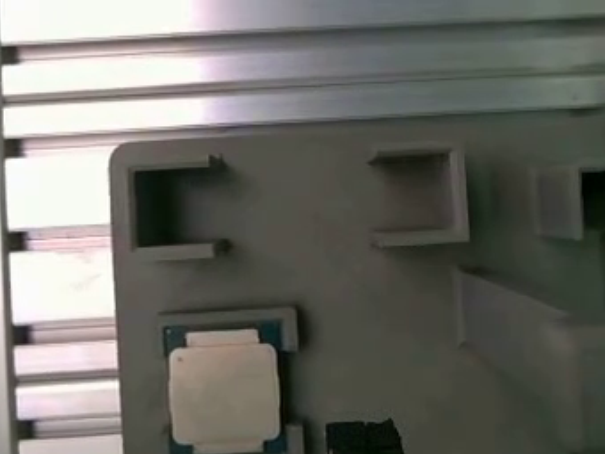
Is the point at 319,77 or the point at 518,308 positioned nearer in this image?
the point at 518,308

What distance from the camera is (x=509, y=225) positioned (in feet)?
0.981

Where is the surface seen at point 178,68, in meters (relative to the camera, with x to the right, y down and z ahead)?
(-0.053, -0.068, 0.302)

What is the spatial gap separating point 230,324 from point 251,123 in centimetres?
8.5

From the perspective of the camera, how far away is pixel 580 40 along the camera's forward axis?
0.302 m

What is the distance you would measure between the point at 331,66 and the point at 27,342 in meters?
0.176

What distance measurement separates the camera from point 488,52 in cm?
30.2

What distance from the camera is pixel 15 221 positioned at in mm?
304

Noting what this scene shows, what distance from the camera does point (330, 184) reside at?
29.7 cm

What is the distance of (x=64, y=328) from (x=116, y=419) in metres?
0.044

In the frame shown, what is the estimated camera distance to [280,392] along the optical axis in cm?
28.7

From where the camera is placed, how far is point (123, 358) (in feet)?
0.982

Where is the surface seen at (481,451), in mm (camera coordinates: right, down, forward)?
(75, 94, 302)

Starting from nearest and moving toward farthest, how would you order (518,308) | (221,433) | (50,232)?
1. (518,308)
2. (221,433)
3. (50,232)

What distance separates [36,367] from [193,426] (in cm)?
7.5

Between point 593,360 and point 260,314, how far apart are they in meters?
0.152

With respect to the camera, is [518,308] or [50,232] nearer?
[518,308]

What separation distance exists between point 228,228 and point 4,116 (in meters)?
0.108

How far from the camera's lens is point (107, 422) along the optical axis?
30.7 cm

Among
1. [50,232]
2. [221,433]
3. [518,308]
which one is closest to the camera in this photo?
[518,308]

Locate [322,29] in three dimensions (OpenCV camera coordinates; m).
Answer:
(0.009, -0.086, 0.301)

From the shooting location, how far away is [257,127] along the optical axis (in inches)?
11.92
